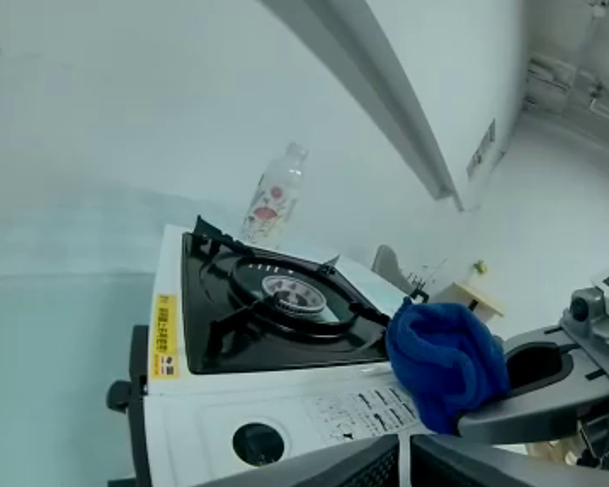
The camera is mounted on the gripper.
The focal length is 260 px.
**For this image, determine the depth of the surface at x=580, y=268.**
67.2 in

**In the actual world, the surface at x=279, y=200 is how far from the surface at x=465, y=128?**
65.6 in

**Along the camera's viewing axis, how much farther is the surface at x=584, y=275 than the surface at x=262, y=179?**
46.3 in

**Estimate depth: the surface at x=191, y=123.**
28.1 in

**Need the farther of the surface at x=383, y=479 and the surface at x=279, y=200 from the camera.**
the surface at x=279, y=200

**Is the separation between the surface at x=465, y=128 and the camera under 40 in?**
nope

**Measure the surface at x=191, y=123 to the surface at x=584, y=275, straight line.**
132.3 in

